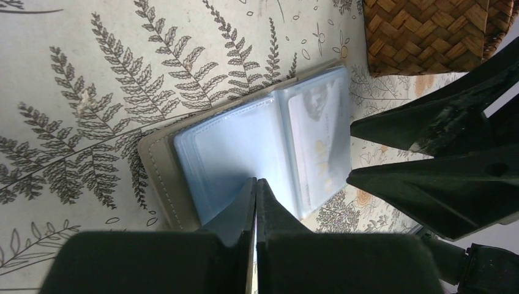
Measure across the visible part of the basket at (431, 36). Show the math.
Actual size ≈ 12.1 cm
Edges: (366, 38), (503, 38)
Size in pixels = 503 − 366 = 137 px
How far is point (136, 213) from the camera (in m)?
0.114
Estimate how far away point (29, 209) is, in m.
0.088
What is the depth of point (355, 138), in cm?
24.0
